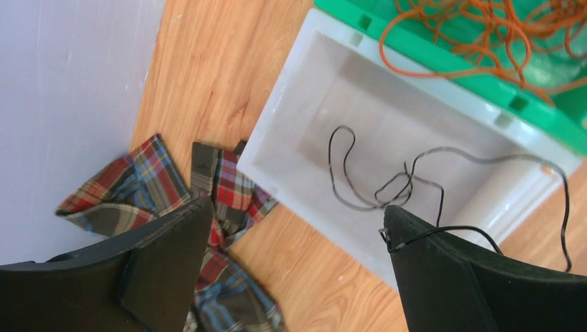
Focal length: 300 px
Prompt: Is distance camera to the point at [405, 104] smaller than 10 cm?
Response: no

Prompt: Is distance camera to the point at [134, 253] smaller than 6.2 cm?
Response: no

Prompt: Is distance camera to the point at [120, 95] smaller than 50 cm?
Response: yes

Prompt: Is distance camera to the point at [262, 67] smaller than 40 cm?
Response: yes

Prompt: Is distance camera to the point at [158, 262] smaller than 4 cm?
Response: no

Prompt: Is distance camera to the point at [116, 154] smaller than 28 cm?
Response: no

